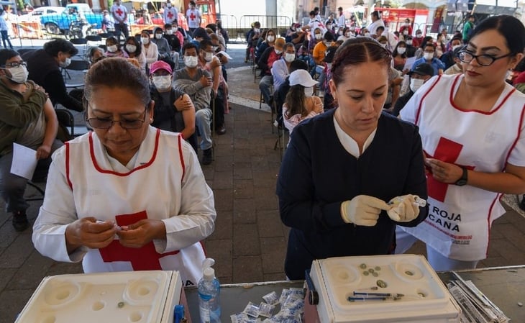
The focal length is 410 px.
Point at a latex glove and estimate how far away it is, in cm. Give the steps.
Position in the image: (362, 210)
Edge pixels: (341, 213), (390, 206)
Size in the image = √((390 - 341)² + (213 - 206)²) = 49 px
Physical size ≈ 13.2 cm
Depth = focal length · physical size / size in the image = 410 · 13.2 / 49 = 110.4 cm
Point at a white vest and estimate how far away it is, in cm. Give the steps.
Position in the image: (132, 202)
Edge pixels: (90, 133), (185, 284)
Size in the image = √((185 - 90)² + (284 - 133)²) = 178 px
Physical size ≈ 54.4 cm
Depth = focal length · physical size / size in the image = 410 · 54.4 / 178 = 125.3 cm
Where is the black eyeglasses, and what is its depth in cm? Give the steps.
Position in the image: (121, 122)
Edge pixels: (85, 121), (145, 120)
Size in the image = √((145 - 85)² + (121 - 120)²) = 60 px
Physical size ≈ 16.7 cm
Depth = focal length · physical size / size in the image = 410 · 16.7 / 60 = 114.1 cm
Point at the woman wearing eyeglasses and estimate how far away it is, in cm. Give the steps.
Position in the image: (125, 185)
Edge pixels: (106, 60), (138, 267)
Size in the image = √((138 - 106)² + (267 - 60)²) = 209 px
Physical size ≈ 62.9 cm
Depth = focal length · physical size / size in the image = 410 · 62.9 / 209 = 123.4 cm
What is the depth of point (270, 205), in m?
3.123
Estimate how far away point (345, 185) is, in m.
1.205
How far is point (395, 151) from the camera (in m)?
1.203
